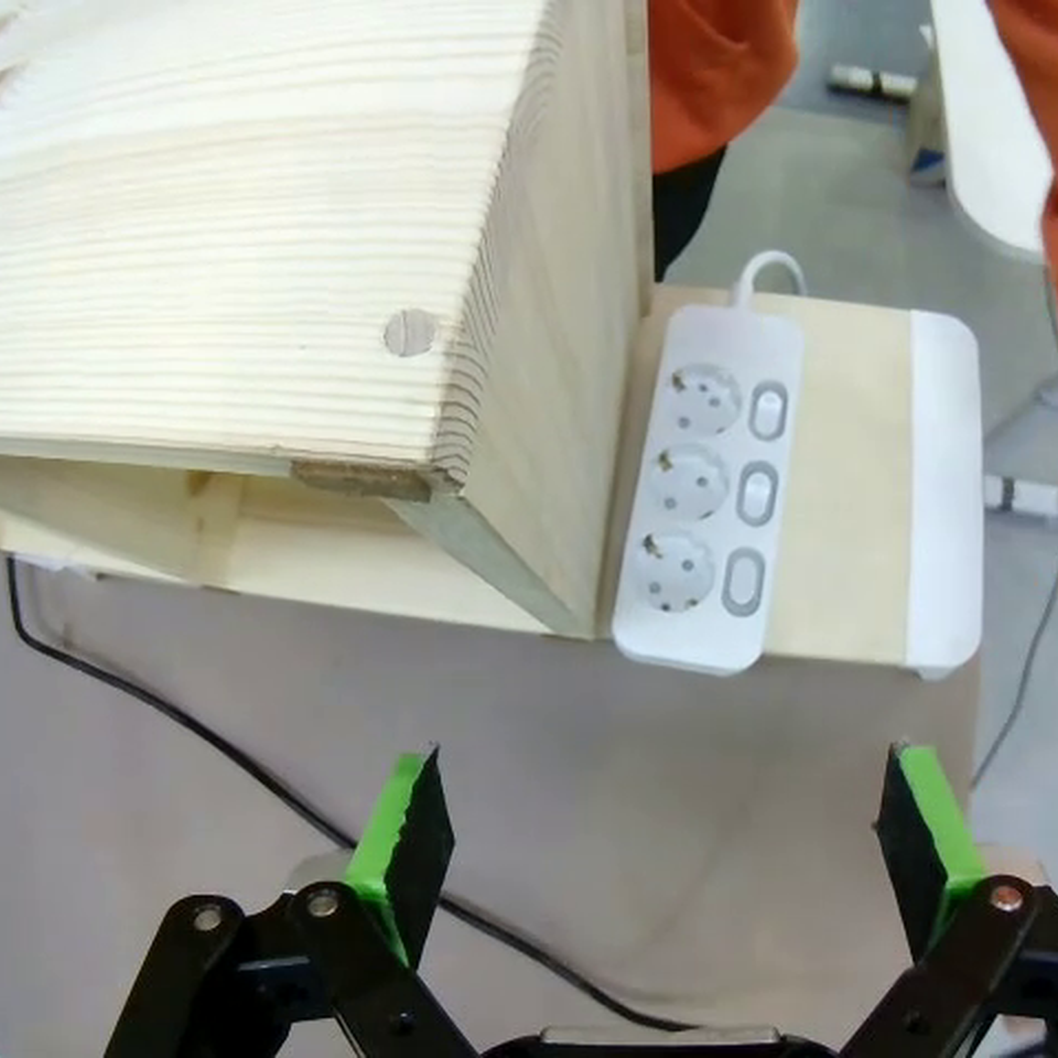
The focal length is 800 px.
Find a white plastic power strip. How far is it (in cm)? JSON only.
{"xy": [713, 486], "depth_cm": 36.8}
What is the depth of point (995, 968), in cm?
7.6
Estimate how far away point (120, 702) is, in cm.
43.8
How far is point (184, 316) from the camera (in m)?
0.12
